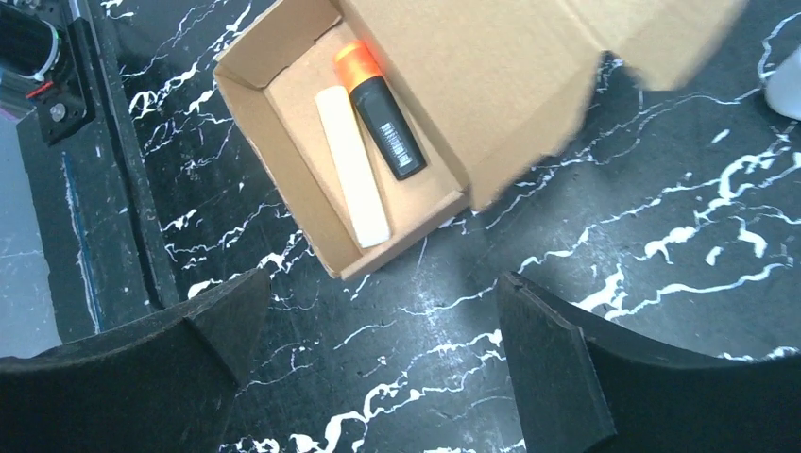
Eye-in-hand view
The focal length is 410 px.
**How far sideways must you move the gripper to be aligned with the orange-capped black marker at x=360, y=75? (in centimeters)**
1.9 cm left or so.

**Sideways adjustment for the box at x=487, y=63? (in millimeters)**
For the box at x=487, y=63: 52 mm right.

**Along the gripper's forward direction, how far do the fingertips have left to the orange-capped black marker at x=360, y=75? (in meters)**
About 0.190 m along the axis.

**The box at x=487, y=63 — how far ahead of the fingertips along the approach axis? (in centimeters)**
Close to 11.1 cm.

